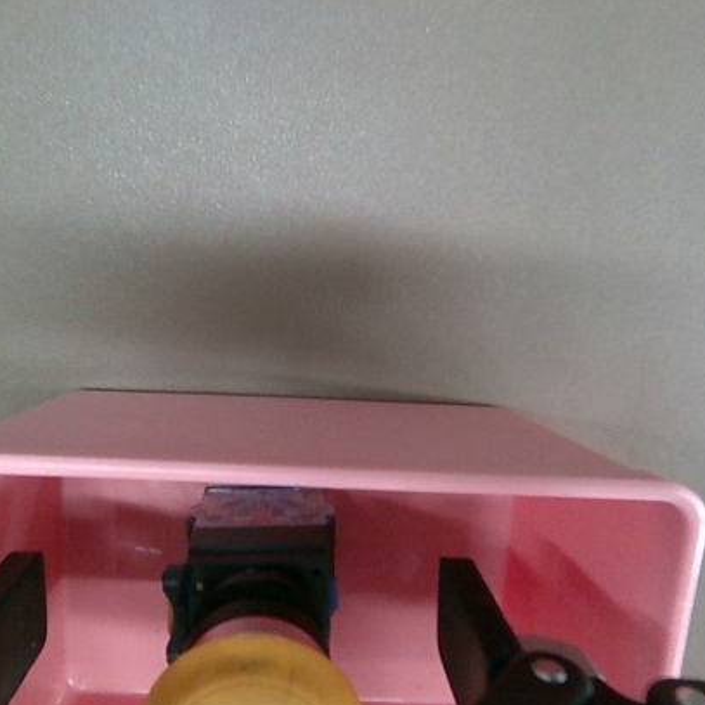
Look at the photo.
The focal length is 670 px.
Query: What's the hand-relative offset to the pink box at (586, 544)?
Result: right: 8.0 cm, up: 1.0 cm and back: 0.7 cm
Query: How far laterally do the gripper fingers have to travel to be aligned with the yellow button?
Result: right: 0.4 cm
